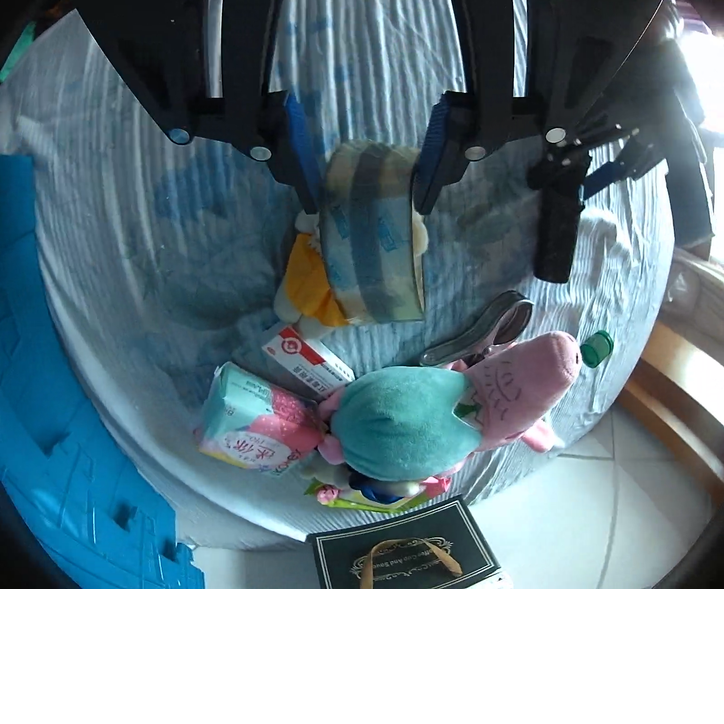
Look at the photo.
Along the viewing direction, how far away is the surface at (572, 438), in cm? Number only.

46.0

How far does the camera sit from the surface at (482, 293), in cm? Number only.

22.7

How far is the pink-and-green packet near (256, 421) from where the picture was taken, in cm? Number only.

15.7

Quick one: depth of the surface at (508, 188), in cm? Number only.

19.8

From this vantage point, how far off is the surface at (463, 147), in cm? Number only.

7.3

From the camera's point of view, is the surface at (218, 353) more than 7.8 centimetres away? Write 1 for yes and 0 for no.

1

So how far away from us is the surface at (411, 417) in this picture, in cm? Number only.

14.5

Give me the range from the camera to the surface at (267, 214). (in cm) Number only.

16.3

